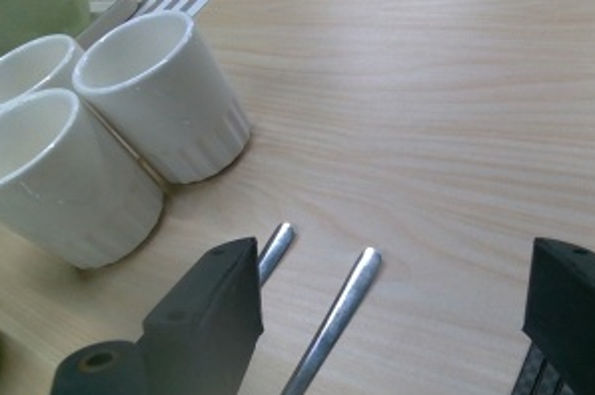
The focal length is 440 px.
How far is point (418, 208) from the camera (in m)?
0.193
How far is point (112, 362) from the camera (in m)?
0.063
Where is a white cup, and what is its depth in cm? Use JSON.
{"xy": [150, 78], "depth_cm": 18.6}
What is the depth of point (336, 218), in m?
0.203
